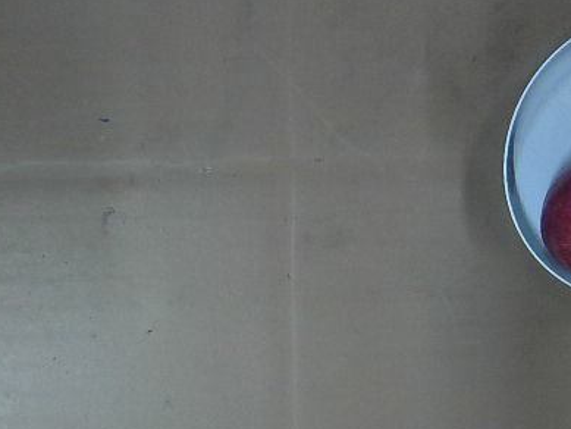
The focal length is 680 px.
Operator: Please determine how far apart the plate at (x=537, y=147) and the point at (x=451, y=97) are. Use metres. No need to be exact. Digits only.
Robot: 0.07
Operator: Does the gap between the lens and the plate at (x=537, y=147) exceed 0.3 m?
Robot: Yes.
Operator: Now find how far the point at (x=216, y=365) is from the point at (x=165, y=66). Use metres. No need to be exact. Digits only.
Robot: 0.20
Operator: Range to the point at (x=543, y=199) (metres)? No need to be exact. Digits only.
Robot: 0.45
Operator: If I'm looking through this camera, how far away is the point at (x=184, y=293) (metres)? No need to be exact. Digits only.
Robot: 0.45
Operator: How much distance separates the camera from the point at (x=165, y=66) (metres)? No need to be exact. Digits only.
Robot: 0.43
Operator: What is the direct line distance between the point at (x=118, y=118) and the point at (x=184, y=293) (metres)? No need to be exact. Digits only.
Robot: 0.12
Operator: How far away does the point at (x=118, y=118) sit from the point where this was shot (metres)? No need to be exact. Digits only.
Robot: 0.44
